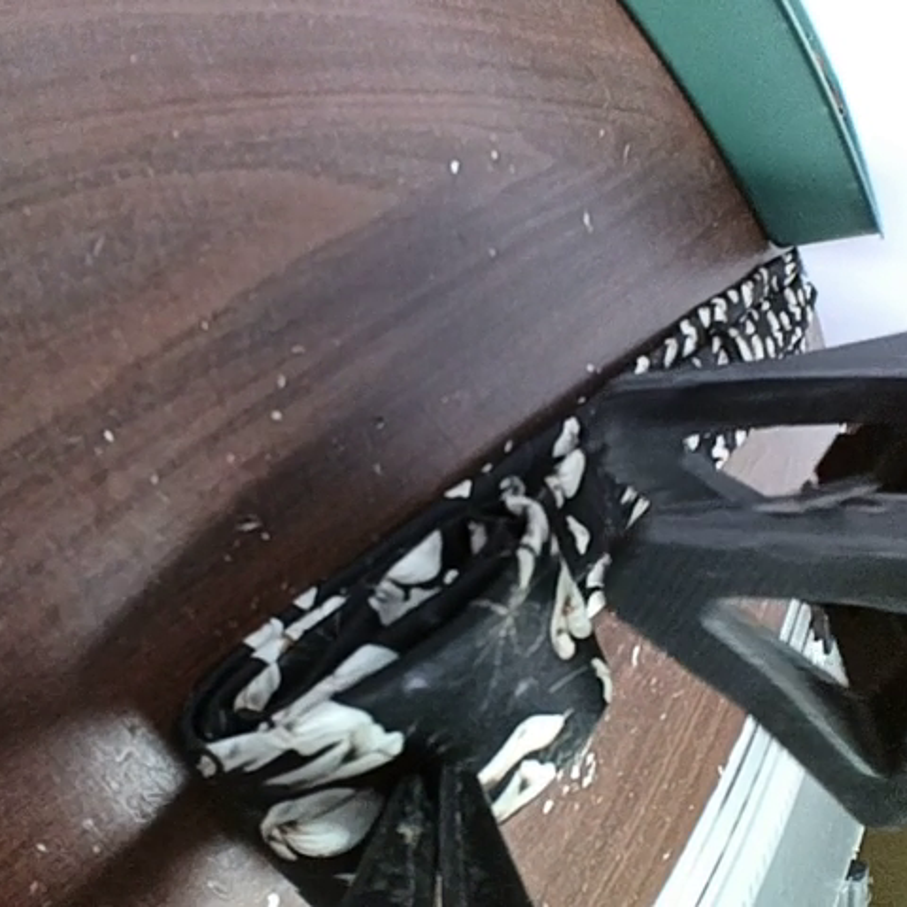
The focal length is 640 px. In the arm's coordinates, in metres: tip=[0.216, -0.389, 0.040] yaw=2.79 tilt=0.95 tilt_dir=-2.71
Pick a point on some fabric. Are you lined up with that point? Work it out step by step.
Fabric: at (446, 650)
Going straight down, the gripper lands at: (327, 757)
Offset right in the image ≈ -0.006 m, after correcting for the viewing angle (in raw pixels, the point is right of the landing spot)
Offset up in the image ≈ 0.025 m
Image right, in the arm's axes = (cos(yaw), sin(yaw)) = (cos(2.79), sin(2.79)) = (-0.939, 0.344)
Image up, in the arm's axes = (-sin(yaw), cos(yaw)) = (-0.344, -0.939)
Move = offset right × image right + offset up × image up = -0.006 × (-0.939, 0.344) + 0.025 × (-0.344, -0.939) = (-0.003, -0.026) m
Target = tip + move = (0.216, -0.389) + (-0.003, -0.026) = (0.213, -0.415) m
Length of the move = √((-0.003)² + (-0.026)²) = 0.026 m
Lined up (within 0.02 m)? 0.026 ≥ 0.02, so no
